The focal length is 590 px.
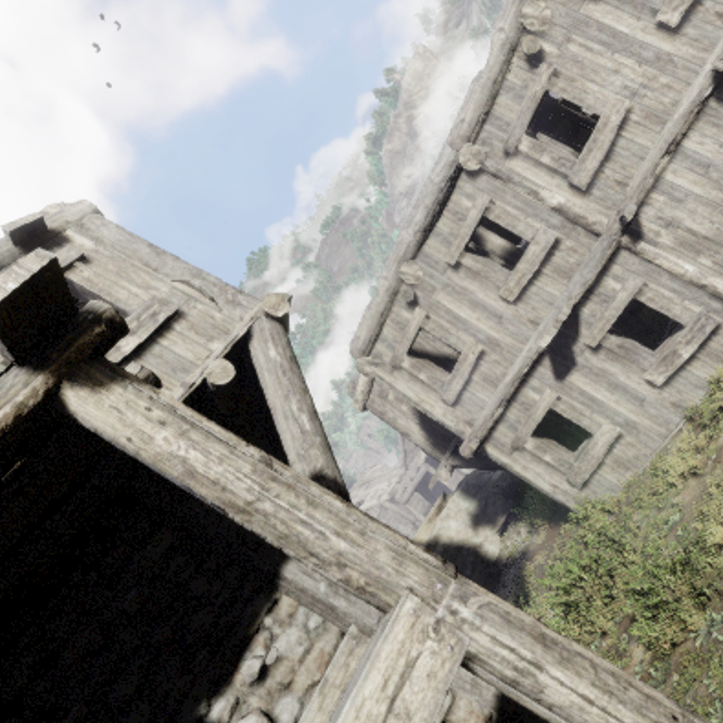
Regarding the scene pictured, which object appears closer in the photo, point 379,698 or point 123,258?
point 379,698

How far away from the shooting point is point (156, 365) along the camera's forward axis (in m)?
6.33

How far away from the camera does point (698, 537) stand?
22.2 feet

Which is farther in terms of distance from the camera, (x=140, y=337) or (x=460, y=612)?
(x=140, y=337)

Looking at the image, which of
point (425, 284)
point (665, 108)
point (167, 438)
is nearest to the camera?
point (167, 438)

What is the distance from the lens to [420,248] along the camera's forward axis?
10375 mm

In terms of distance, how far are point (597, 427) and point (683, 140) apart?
4.77 metres

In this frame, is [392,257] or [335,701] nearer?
[335,701]

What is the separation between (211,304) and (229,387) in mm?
1078

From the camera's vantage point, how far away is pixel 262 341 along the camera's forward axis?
6560mm

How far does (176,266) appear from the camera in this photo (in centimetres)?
687

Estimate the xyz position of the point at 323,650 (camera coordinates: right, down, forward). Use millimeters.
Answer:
(-320, 2454, 5080)

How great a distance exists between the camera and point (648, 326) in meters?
13.5

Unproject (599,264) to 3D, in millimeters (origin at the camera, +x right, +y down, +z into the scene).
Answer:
(3761, -1541, 9079)

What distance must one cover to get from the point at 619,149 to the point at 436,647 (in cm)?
795

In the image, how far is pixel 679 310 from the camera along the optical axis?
29.3ft

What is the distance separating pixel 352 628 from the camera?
201 inches

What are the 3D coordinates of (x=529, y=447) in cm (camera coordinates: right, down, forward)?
(312, 157, 1077)

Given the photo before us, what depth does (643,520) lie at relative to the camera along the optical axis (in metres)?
8.94

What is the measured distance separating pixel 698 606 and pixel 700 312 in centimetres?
441

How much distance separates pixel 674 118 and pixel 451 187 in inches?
134

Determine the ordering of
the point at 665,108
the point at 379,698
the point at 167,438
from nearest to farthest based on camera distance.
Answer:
1. the point at 379,698
2. the point at 167,438
3. the point at 665,108

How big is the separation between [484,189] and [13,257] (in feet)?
22.4
